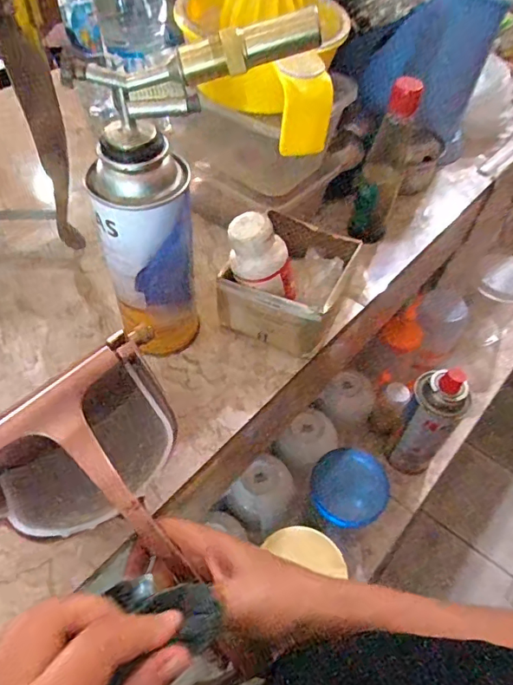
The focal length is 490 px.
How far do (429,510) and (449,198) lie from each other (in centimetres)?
107.0

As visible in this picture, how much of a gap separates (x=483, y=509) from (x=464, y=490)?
0.228ft

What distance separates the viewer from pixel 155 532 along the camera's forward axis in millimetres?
256

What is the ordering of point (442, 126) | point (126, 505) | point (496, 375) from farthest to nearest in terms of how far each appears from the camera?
1. point (496, 375)
2. point (442, 126)
3. point (126, 505)

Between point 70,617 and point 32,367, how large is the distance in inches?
9.36

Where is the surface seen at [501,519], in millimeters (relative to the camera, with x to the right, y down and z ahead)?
(716, 518, 1432)

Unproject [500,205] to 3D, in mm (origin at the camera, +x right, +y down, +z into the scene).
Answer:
(398, -223, 799)

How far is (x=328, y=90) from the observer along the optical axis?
0.344 metres

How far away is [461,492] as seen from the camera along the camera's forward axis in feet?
4.738

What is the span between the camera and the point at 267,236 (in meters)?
0.361

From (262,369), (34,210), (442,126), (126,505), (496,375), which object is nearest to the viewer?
(126,505)

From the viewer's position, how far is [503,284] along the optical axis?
0.792 meters

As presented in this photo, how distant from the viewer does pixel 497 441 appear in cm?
156.9

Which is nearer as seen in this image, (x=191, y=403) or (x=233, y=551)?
(x=233, y=551)

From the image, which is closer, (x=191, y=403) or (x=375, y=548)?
(x=191, y=403)

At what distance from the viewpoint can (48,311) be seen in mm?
445

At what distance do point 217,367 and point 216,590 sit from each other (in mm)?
178

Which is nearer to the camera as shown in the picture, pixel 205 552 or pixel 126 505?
pixel 126 505

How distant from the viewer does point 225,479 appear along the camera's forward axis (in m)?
0.429

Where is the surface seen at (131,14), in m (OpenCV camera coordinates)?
(-0.114, -0.298, 0.445)

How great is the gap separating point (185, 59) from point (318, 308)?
197 mm

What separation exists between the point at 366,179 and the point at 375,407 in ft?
1.159

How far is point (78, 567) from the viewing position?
319 mm
